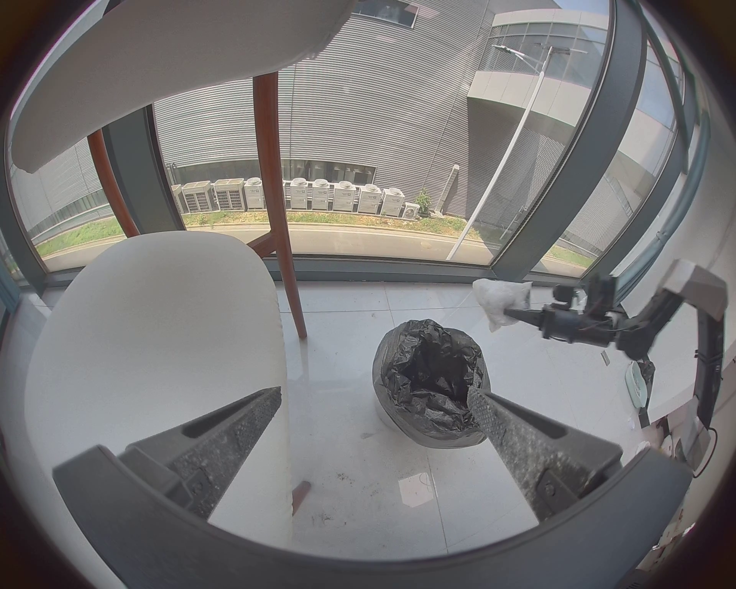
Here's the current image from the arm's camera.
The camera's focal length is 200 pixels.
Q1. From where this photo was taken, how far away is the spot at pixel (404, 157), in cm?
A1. About 52.5 cm from the camera.

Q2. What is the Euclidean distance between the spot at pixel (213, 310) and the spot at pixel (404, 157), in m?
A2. The distance is about 0.621 m.

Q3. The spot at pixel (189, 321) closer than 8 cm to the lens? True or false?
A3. false

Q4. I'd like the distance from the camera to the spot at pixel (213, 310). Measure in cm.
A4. Its depth is about 16.1 cm.

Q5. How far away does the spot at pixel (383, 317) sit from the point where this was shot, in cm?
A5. Roughly 71.3 cm from the viewpoint.

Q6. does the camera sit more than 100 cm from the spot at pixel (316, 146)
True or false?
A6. false

